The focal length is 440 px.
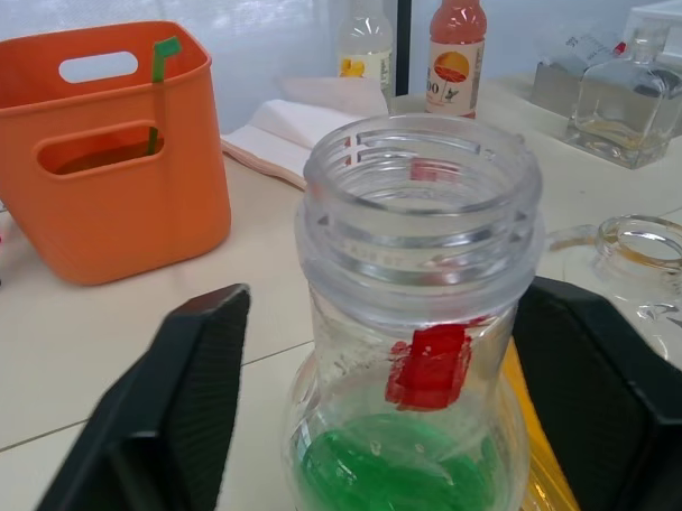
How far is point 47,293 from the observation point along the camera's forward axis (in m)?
0.353

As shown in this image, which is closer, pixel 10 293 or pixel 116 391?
pixel 116 391

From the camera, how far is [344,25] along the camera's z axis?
0.481 metres

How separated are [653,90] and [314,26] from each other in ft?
1.422

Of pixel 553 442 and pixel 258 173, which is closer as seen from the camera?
pixel 553 442

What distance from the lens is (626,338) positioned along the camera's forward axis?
6.7 cm

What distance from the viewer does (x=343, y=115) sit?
1.622 feet

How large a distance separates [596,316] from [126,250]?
33.6cm

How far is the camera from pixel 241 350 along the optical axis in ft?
0.302

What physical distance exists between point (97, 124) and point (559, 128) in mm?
514

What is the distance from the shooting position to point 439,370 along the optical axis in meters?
0.079

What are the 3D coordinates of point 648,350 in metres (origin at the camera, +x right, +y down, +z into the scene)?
(0.045, 0.014, 0.065)

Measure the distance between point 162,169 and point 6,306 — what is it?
0.177 m

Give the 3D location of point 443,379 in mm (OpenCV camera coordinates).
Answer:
(19, 23, 81)

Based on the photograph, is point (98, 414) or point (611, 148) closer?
point (98, 414)

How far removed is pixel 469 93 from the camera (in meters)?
0.517

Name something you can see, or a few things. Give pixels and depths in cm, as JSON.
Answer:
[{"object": "juice bottle", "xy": [415, 352], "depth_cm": 7.6}]

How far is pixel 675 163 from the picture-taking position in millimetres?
458
